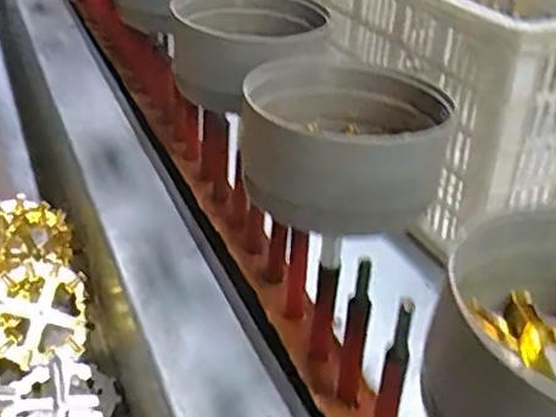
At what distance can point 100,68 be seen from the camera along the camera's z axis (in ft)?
3.719

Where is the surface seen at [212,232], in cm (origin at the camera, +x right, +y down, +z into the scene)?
(-6.9, 2.6, 71.9)

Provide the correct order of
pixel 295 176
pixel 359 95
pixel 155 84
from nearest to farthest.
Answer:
pixel 295 176, pixel 359 95, pixel 155 84

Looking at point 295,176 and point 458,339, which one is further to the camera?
point 295,176

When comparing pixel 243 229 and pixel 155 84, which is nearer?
pixel 243 229

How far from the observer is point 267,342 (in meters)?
0.584

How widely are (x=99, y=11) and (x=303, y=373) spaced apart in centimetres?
94.3

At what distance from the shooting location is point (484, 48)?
59.3cm

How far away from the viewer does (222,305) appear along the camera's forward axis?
2.123 ft

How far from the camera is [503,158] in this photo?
2.167 feet

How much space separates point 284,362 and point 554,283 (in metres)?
0.266

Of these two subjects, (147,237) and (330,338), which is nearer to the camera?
(330,338)

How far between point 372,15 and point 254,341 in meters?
0.422

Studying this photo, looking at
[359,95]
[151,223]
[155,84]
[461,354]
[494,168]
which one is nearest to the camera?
[461,354]

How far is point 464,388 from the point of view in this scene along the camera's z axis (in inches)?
10.27

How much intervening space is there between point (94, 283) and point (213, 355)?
0.320 meters

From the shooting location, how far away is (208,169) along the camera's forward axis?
2.535 ft

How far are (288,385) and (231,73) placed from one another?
0.255 metres

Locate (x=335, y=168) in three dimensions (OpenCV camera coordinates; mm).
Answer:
(33, -23, 391)

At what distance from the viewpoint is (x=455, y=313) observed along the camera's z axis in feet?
0.849

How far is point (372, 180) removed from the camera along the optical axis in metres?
0.400

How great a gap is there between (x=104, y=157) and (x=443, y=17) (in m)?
0.459

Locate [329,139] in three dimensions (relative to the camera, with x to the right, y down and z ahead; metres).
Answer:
(0.029, -0.039, 0.382)
